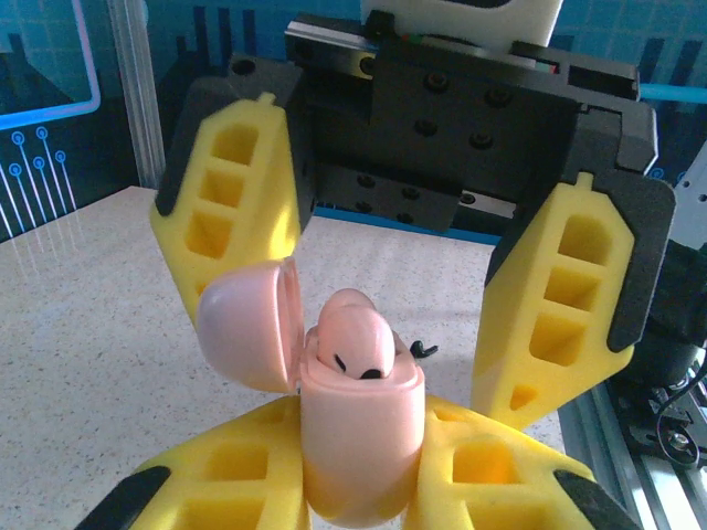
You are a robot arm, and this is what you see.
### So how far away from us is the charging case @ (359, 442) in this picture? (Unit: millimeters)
Approximately 61mm.

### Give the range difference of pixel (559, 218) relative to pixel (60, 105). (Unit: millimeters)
I'd say -537mm.

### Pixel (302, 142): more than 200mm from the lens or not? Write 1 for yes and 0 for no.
0

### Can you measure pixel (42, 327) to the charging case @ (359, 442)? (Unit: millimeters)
Somewhere around 490mm.

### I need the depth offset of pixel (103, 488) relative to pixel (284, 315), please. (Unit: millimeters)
Pixel (103, 488) sits 224mm further back.

